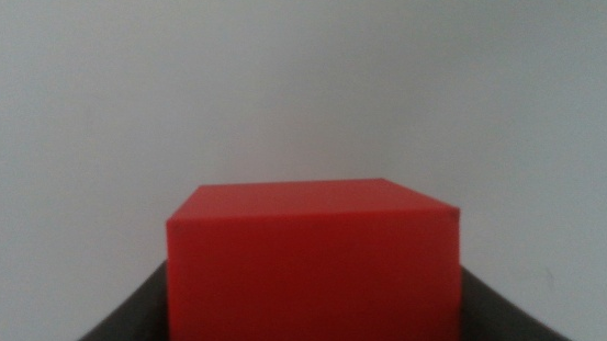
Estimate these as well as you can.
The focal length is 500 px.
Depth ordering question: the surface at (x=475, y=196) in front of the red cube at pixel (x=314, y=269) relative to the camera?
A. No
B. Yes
A
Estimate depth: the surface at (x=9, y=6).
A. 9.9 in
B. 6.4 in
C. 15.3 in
B
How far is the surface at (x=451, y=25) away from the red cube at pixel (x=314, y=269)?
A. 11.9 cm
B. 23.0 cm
A
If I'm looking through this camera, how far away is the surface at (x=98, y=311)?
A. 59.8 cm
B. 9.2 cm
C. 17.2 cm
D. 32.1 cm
C
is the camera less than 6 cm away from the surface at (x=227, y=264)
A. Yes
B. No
B
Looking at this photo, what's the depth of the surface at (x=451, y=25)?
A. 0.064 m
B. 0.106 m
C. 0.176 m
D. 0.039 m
C
